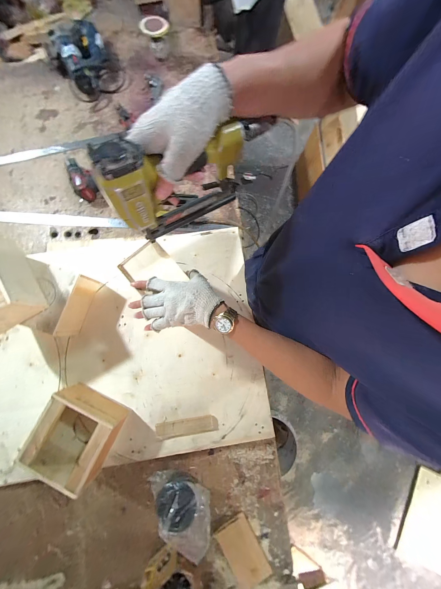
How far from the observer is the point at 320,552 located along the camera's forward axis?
1131mm

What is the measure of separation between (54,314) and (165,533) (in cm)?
57.9

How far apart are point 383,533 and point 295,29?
314.4 centimetres

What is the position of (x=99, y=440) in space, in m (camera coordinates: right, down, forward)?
(-0.275, 0.331, 0.461)

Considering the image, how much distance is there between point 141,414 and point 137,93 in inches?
42.12

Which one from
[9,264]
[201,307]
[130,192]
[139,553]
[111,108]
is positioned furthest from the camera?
[111,108]

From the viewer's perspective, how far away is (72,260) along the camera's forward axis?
0.593 m

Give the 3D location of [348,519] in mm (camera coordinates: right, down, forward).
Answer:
(749, 1316, 1185)

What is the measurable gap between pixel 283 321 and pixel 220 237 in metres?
0.372

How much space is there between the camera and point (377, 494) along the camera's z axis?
1230 millimetres

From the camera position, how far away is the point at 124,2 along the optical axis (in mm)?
1602

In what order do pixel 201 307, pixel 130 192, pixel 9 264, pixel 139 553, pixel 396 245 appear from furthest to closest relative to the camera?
1. pixel 139 553
2. pixel 9 264
3. pixel 201 307
4. pixel 130 192
5. pixel 396 245

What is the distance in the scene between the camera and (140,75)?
732 mm

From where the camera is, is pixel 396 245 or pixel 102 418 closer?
pixel 396 245

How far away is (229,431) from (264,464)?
155mm

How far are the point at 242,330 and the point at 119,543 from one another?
642 mm

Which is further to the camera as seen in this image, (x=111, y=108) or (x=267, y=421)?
(x=111, y=108)

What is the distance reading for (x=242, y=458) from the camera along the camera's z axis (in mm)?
569

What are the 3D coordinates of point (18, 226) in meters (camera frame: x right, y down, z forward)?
(-0.647, -0.219, 0.648)

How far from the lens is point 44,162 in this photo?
675mm

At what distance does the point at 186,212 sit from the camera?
35.4cm

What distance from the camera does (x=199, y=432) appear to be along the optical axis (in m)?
0.539

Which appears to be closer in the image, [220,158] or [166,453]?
[220,158]
